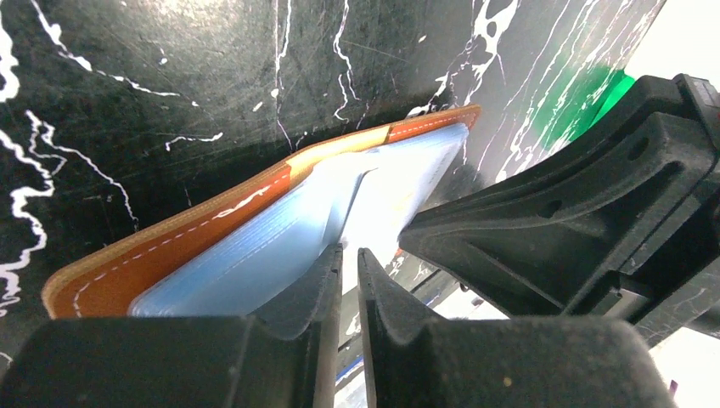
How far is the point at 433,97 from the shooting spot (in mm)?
143

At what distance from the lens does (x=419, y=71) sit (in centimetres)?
12.6

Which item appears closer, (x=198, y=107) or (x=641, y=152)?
(x=198, y=107)

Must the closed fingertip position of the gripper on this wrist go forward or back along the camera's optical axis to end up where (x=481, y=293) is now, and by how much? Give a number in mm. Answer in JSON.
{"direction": "forward", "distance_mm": 27}

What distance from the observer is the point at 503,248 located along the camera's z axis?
16.4 cm

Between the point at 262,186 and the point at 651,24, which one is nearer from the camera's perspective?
the point at 262,186

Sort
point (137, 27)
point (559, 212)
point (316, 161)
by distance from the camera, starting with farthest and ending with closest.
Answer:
point (559, 212) → point (316, 161) → point (137, 27)

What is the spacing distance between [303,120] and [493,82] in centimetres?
11.2

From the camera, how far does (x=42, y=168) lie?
6.5 cm

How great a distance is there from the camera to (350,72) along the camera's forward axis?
0.103 meters

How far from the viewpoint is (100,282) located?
8.0 cm

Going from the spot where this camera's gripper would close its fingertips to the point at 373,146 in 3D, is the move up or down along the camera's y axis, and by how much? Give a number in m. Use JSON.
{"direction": "up", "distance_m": 0.038}

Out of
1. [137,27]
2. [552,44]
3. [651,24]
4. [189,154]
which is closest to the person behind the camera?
[137,27]

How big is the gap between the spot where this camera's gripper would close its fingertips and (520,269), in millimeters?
78

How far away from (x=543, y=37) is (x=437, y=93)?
81 millimetres

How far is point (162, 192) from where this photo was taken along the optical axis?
86 mm

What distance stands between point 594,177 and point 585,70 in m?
0.194

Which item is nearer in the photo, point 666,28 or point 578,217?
point 578,217

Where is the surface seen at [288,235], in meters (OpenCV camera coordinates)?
(-0.019, 0.008, 0.107)

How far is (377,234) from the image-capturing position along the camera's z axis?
166mm

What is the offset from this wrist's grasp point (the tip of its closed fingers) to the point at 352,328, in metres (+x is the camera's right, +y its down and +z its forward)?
(0.002, 0.075, 0.132)

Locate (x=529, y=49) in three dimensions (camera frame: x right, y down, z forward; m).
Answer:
(0.085, -0.077, 0.177)

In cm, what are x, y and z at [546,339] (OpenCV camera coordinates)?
(1.7, 1.2, 3.2)

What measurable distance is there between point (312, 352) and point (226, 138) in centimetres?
5.3

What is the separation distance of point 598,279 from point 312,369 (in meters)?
0.117

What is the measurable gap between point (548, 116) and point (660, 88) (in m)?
0.170

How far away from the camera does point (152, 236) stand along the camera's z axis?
3.14 inches
